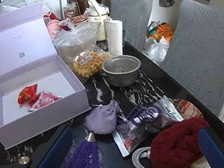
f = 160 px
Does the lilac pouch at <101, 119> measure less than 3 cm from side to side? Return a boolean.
false
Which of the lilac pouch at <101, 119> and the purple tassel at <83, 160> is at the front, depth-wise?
the purple tassel
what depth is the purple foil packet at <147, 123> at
25.7 cm
